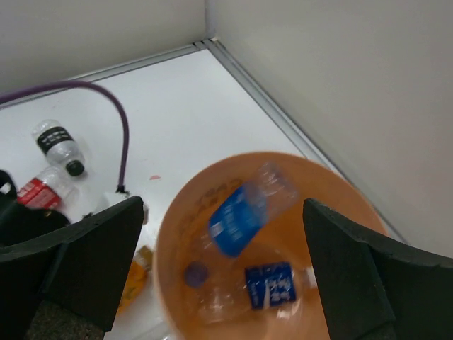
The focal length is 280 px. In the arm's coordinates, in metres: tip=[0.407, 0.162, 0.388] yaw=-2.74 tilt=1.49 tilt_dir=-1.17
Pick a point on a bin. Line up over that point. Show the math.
Bin: at (170, 234)
Spot straight below the gripper: (211, 307)
Error right in the image ≈ -0.051 m
Error up in the image ≈ 0.047 m
Image right, in the arm's axes = (cos(yaw), sin(yaw)) = (cos(-2.74), sin(-2.74)) = (-0.920, -0.391)
Image up, in the arm's axes = (-sin(yaw), cos(yaw)) = (0.391, -0.920)
Move = error right × image right + error up × image up = -0.051 × (-0.920, -0.391) + 0.047 × (0.391, -0.920) = (0.065, -0.023) m
Target = tip + move = (0.407, 0.162) + (0.065, -0.023) = (0.472, 0.139) m
Distance to move = √(0.065² + (-0.023)²) = 0.069 m
Lined up before the move (within 0.02 m)? 0.069 ≥ 0.02, so no
